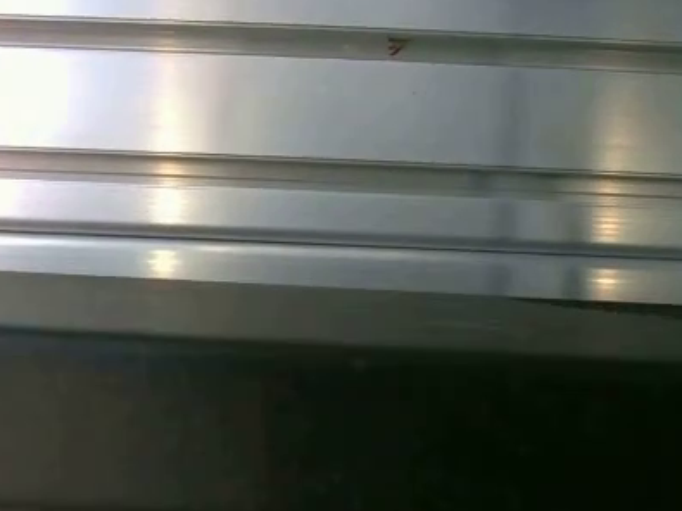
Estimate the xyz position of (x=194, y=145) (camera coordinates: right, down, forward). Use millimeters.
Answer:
(-45, -34, 212)

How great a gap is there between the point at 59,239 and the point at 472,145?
0.435 ft

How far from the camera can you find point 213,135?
213mm

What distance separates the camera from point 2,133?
0.21 m

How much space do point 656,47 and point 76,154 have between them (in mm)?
182

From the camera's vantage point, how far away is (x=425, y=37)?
21.4 cm

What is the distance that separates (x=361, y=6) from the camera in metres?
0.21

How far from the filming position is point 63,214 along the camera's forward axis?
0.21m

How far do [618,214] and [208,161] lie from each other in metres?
0.13

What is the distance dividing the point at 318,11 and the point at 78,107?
80 mm

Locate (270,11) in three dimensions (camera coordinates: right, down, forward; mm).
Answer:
(-22, -75, 212)

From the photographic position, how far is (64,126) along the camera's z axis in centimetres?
21.2

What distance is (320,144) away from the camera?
0.21m

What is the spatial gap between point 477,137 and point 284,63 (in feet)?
0.21

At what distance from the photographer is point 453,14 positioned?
0.21m

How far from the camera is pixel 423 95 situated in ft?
0.70

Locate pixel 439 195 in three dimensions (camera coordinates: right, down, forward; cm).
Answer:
(3.0, -1.8, 21.3)

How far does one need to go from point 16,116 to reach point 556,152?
0.17 meters
